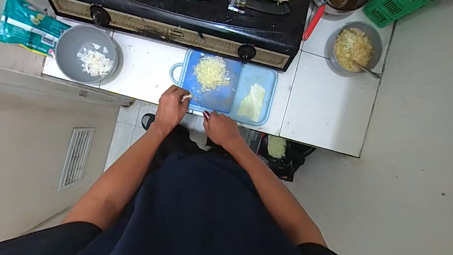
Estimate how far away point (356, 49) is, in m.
0.637
